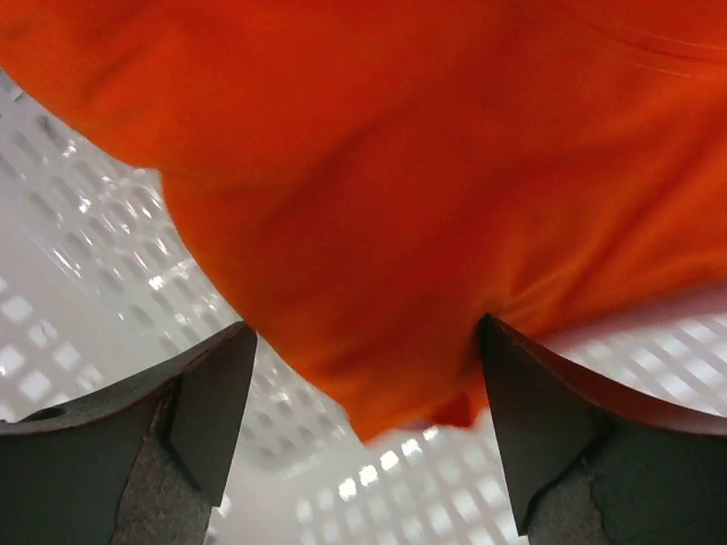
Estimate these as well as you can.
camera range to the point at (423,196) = 136 millimeters
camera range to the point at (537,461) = 98 millimeters
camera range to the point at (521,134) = 135 millimeters
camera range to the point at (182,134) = 117 millimeters
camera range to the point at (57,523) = 60 millimeters
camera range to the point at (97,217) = 157 millimeters
